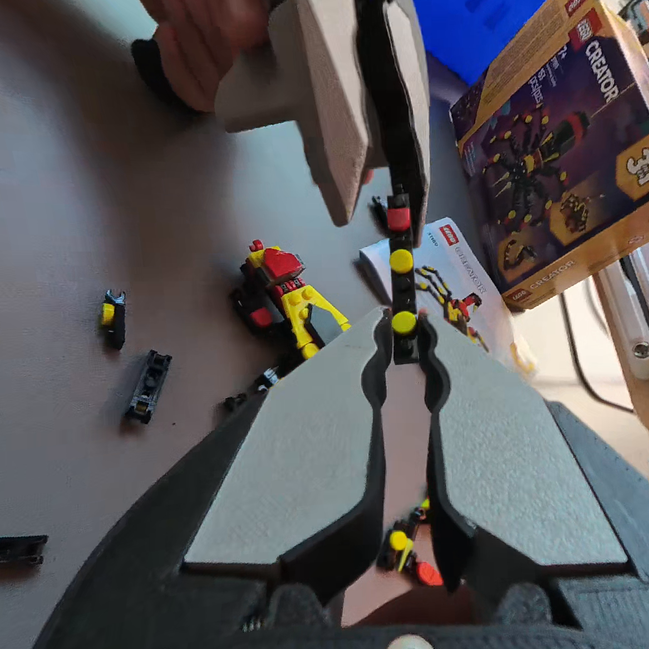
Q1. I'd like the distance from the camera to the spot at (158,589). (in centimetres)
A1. Around 6.3 centimetres.

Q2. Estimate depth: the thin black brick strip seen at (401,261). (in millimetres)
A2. Its depth is about 152 millimetres.

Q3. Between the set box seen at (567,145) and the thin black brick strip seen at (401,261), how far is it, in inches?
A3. 8.4 inches

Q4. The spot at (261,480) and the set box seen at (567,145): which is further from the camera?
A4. The set box seen at (567,145) is deeper.

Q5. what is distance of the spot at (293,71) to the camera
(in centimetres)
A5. The spot at (293,71) sits about 14.6 centimetres away.

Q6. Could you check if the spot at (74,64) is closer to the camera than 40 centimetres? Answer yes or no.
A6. Yes

